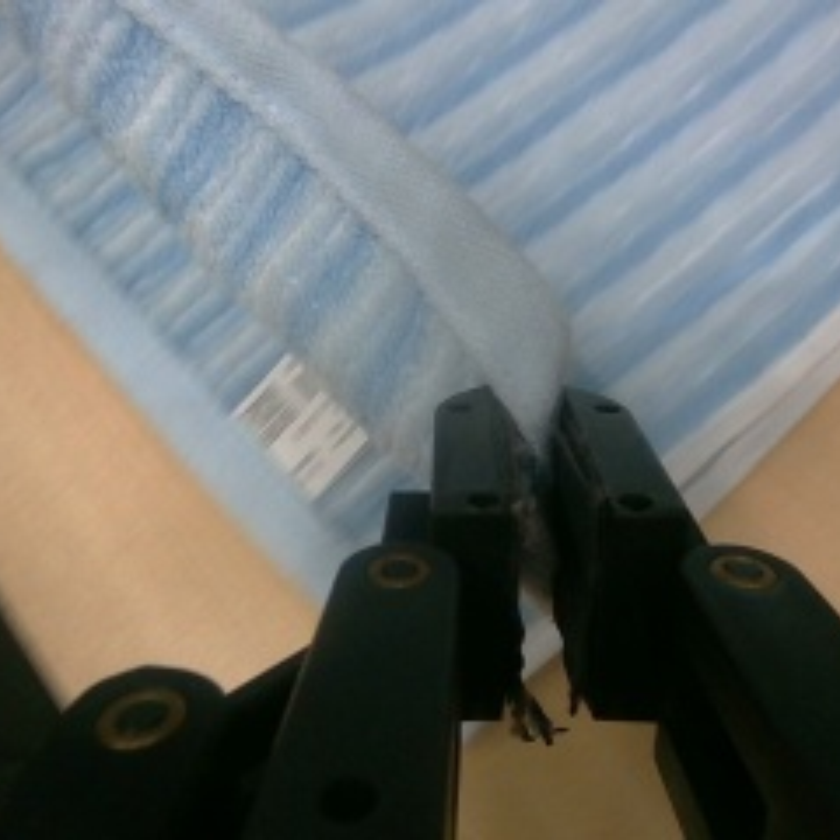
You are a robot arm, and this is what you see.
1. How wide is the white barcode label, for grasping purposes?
About 2 centimetres, judging by the image.
